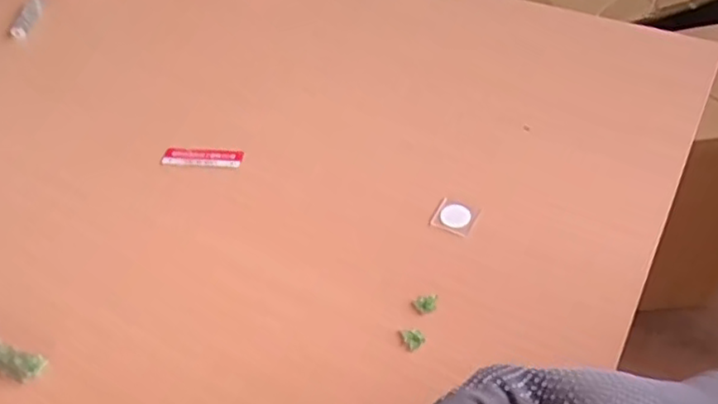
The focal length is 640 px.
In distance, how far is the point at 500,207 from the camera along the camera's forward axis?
1.639 ft

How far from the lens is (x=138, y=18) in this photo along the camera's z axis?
0.705 meters

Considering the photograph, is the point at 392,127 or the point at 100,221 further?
the point at 392,127

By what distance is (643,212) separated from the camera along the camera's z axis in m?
0.480

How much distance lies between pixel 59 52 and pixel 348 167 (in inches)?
13.84

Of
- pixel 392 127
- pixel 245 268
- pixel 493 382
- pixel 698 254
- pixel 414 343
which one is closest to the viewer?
pixel 493 382

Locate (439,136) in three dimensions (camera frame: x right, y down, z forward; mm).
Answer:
(71, -57, 563)

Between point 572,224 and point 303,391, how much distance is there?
0.234 meters

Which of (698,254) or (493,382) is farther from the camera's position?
(698,254)

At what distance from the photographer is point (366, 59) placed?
63.3 cm

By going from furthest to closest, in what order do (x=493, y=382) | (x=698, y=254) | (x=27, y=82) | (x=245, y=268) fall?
1. (x=698, y=254)
2. (x=27, y=82)
3. (x=245, y=268)
4. (x=493, y=382)

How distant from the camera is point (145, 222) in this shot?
1.678 feet

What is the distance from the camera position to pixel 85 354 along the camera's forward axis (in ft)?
1.434

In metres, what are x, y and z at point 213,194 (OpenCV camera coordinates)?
(-0.119, -0.006, 0.527)

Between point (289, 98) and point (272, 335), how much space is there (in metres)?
0.256

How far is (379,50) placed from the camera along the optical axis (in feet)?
2.090

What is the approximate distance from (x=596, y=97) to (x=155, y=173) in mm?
398

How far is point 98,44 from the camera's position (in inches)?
26.84

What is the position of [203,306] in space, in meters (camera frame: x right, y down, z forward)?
(-0.110, 0.075, 0.458)

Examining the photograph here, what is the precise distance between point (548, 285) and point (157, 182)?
32.3cm

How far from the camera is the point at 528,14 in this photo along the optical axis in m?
0.647

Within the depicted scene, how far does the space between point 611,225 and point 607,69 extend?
18.3 cm
